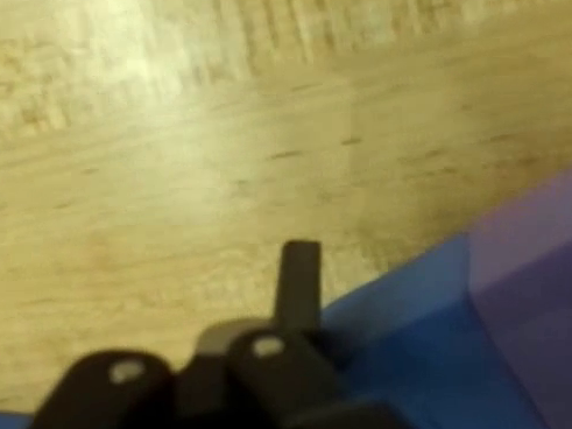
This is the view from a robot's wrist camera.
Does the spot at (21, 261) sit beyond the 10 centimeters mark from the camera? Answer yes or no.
yes
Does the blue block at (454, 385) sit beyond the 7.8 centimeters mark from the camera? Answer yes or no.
yes
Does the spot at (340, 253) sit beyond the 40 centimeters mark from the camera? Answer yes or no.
no
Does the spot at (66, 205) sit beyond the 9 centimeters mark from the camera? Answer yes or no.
yes
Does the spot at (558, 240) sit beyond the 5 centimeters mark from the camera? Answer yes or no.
yes
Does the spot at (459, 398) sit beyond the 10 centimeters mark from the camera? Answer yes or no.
yes
